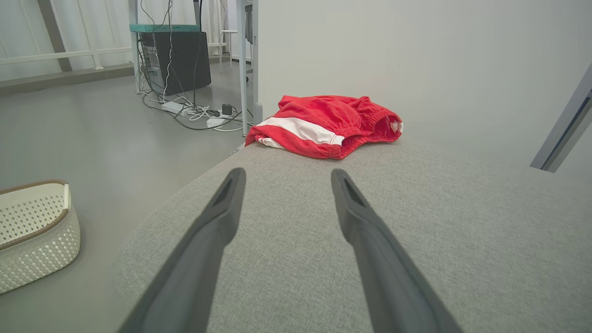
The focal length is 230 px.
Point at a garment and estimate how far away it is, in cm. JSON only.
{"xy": [324, 126], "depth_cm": 37.6}
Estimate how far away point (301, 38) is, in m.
0.82
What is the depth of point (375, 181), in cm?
31.9
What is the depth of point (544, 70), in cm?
53.8
